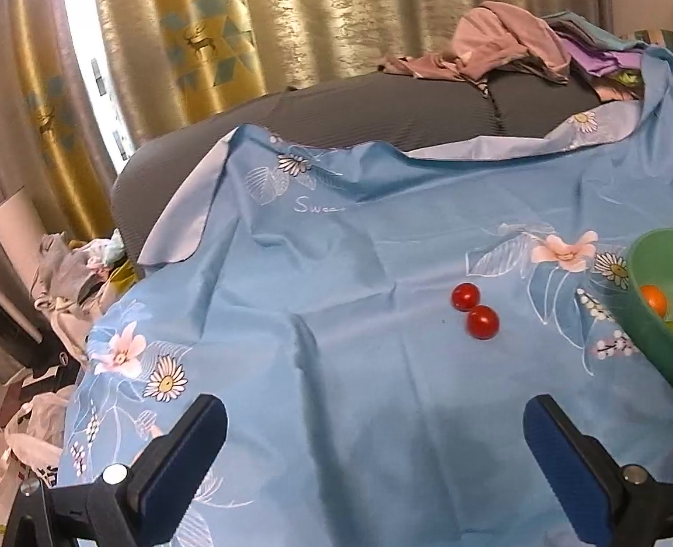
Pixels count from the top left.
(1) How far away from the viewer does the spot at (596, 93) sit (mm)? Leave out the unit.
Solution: 566
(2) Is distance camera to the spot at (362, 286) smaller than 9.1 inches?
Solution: No.
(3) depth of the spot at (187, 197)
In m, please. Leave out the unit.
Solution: 0.57
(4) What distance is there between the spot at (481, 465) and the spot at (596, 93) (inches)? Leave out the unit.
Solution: 32
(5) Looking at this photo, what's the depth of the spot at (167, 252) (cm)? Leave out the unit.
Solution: 60
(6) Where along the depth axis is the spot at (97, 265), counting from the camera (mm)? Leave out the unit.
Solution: 598
